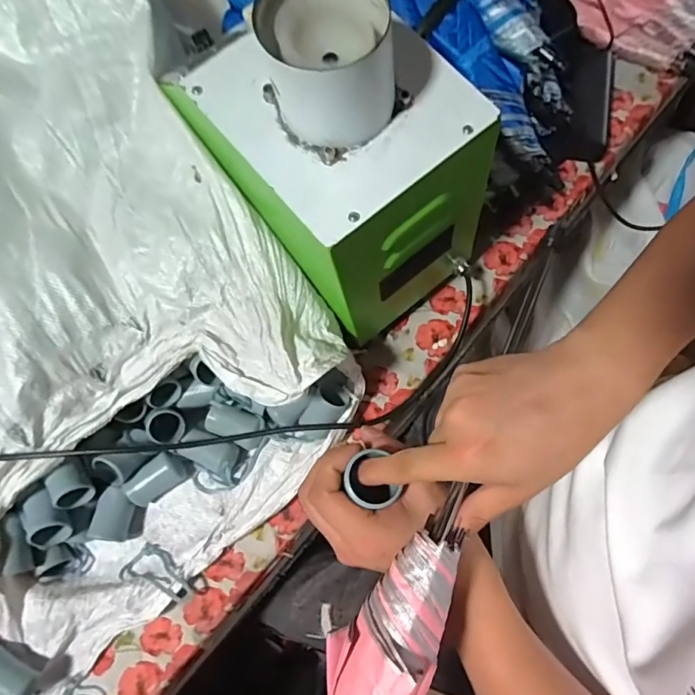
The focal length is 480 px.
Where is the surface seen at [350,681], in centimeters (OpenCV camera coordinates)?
(0.3, 18.6, 24.2)

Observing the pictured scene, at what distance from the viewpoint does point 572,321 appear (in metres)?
0.963

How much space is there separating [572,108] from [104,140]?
1.690ft

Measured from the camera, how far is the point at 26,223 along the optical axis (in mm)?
504

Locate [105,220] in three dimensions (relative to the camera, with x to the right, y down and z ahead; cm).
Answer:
(-23.7, -12.0, 53.2)

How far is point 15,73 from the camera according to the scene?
1.730ft

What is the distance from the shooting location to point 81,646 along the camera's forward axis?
0.495m

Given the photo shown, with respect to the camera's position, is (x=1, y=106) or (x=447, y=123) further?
(x=1, y=106)

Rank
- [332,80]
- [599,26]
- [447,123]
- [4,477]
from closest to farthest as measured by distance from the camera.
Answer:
[332,80], [447,123], [4,477], [599,26]

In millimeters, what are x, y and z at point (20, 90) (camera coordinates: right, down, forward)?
(-303, -234, 528)

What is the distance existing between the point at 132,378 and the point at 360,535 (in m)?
0.328

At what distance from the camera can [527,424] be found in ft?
0.816

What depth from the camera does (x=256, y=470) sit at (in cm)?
54.0

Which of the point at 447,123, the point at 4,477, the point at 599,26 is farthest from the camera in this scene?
the point at 599,26

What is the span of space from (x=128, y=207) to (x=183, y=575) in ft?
1.235

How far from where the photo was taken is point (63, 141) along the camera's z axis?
528 mm

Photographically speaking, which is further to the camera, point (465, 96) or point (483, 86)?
point (483, 86)

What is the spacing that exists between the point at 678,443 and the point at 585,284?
72.9 cm

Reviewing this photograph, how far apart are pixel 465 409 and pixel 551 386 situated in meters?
0.050

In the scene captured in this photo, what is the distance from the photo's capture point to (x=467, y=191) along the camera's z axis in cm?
54.9

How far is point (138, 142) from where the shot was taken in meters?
0.539

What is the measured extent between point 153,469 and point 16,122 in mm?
354
